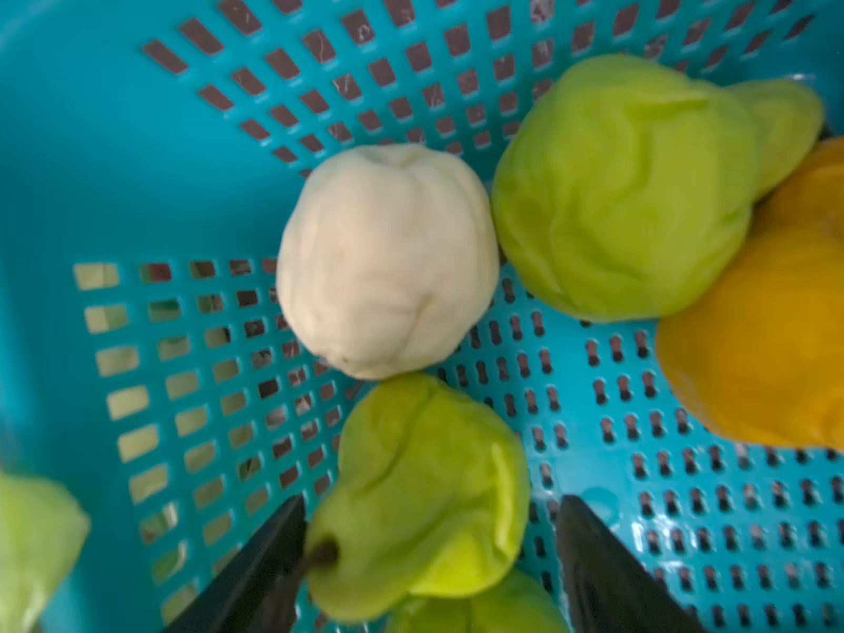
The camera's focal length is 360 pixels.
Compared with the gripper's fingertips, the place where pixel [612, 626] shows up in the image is lower.
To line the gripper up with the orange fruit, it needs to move 0.08 m right.
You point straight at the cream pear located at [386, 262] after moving 0.01 m left and 0.06 m up.
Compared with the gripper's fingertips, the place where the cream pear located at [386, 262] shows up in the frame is higher.
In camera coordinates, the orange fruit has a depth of 0.08 m.
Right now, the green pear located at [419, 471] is 0.01 m from the gripper tips.
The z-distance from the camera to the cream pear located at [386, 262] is 0.09 m.
